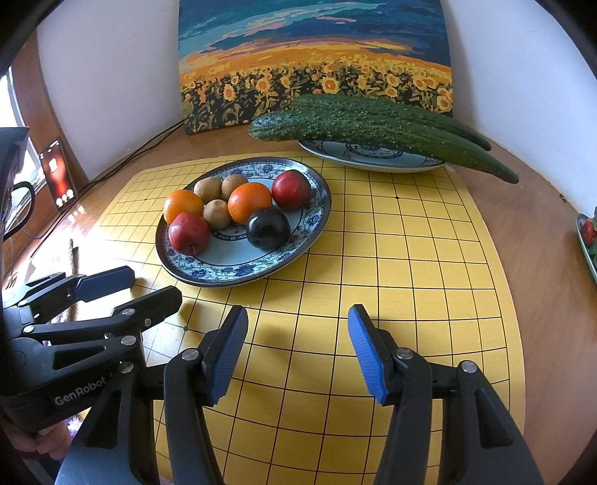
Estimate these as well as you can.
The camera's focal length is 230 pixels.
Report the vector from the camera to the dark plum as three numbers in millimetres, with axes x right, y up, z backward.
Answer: -20, 14, -145
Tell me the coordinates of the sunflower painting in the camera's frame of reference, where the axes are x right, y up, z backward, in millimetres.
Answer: 23, 306, -276
